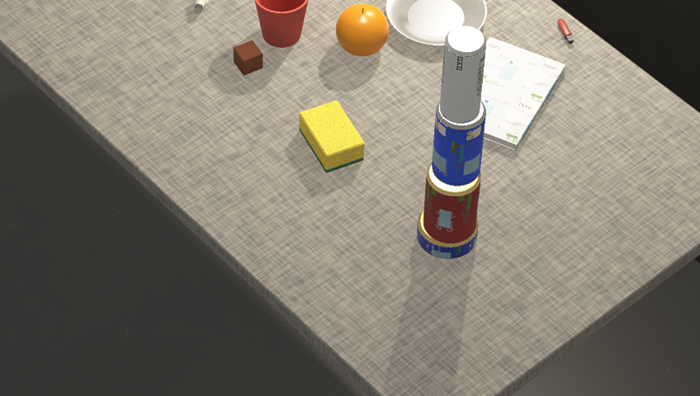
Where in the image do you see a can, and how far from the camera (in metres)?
[462, 74], 2.725 metres

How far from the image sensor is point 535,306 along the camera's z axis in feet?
9.666

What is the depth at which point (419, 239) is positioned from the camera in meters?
3.000

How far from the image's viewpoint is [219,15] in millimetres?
3298

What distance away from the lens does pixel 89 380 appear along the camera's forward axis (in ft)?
12.509

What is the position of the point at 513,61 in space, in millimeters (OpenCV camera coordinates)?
(246, -205, 3227)

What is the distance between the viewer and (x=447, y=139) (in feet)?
9.255

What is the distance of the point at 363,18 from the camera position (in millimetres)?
3197

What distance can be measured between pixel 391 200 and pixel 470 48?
419 mm

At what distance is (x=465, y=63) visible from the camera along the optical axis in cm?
271.0

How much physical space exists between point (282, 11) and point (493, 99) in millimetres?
358

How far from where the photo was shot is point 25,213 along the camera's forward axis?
4059 millimetres

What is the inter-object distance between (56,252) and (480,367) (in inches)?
52.76

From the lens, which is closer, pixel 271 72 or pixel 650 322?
pixel 271 72

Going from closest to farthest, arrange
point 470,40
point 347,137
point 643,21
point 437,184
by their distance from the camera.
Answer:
1. point 470,40
2. point 437,184
3. point 347,137
4. point 643,21

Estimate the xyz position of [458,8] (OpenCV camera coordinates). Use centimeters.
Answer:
(16.7, -29.2, 331.2)

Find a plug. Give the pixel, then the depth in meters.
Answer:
(565, 30), 3.275 meters

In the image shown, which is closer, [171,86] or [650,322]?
[171,86]

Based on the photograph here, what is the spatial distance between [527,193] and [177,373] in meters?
0.989
